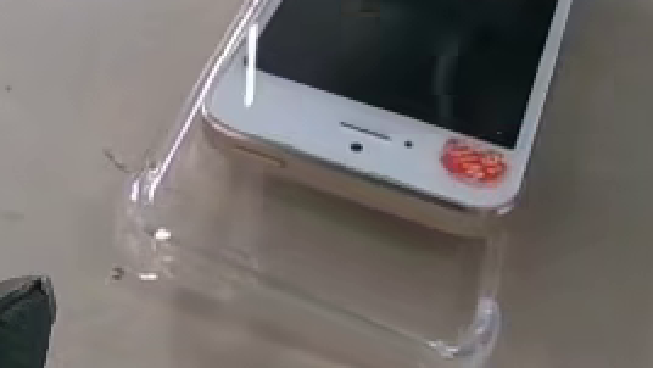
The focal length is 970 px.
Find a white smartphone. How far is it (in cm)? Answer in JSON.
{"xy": [391, 79], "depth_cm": 17.3}
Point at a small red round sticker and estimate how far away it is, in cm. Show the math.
Position in the image: (473, 164)
Opposite edges: (442, 152), (504, 174)
Size in the image = √((504 − 442)² + (174 − 152)²) = 66 px
Physical size ≈ 1.1 cm
Distance from the camera = focal length × physical size ÷ size in the image = 970 × 1.1 ÷ 66 = 16.2 cm
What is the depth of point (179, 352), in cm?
15.3
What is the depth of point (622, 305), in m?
0.17
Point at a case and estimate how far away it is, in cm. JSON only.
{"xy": [386, 298], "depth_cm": 16.5}
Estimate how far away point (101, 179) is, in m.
0.17
